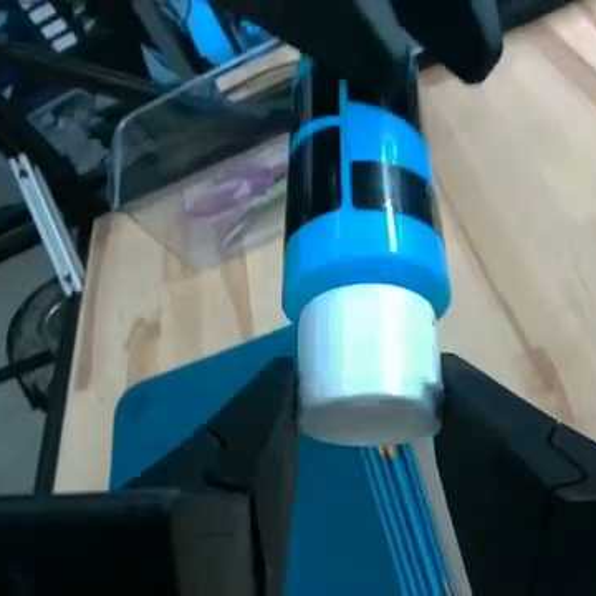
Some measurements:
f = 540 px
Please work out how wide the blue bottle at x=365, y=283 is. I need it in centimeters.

I'd put it at 3.0 cm.

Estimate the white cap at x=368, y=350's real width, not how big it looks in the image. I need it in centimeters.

2.4 cm wide.

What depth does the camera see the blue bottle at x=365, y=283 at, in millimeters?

Approximately 96 mm.

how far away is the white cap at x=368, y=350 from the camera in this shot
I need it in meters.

The depth is 0.089 m.

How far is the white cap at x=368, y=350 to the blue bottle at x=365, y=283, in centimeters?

Estimated: 1.3 cm.

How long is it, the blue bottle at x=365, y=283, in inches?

It's about 2.9 in long.

